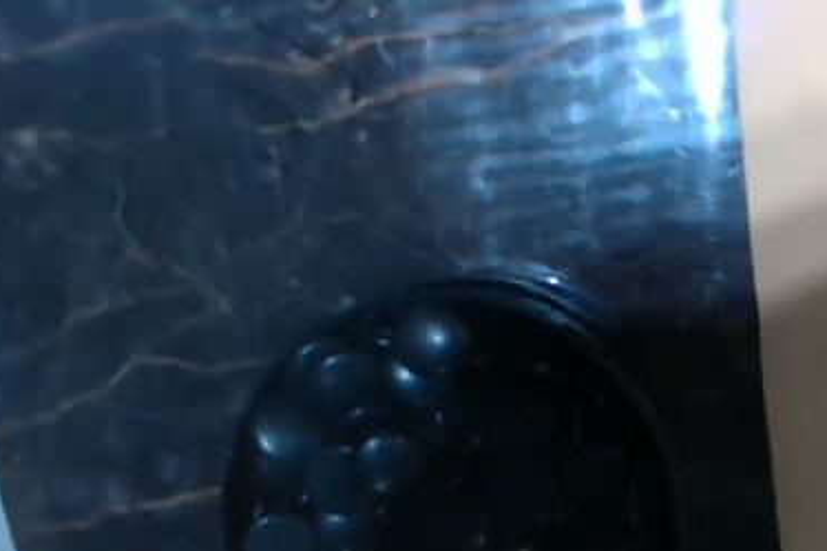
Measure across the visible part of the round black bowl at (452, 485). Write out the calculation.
Real span ~ 12.3 cm
Edge pixels: (229, 537), (658, 431)
Apparent span = sqrt((658 - 229)**2 + (537 - 431)**2) = 442 px
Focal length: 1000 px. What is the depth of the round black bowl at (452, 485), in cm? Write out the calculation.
Distance from the camera = focal length * real span / apparent span = 1000 * 12.3 / 442 = 27.8 cm
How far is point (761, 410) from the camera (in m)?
0.310
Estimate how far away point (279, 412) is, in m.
0.273
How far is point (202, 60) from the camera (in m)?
0.305
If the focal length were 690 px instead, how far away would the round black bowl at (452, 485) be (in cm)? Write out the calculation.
Distance from the camera = focal length * real span / apparent span = 690 * 12.3 / 442 = 19.2 cm
